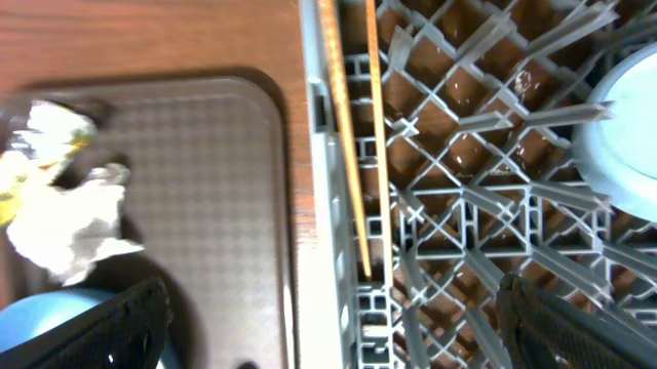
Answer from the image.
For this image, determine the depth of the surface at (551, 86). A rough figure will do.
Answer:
26 centimeters
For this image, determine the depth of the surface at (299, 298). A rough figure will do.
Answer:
32 centimeters
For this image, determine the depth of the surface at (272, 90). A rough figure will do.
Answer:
30 centimeters
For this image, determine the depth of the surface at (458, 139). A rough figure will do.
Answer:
28 centimeters
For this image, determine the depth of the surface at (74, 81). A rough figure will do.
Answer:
32 centimeters
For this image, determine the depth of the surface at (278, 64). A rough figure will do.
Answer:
30 centimeters
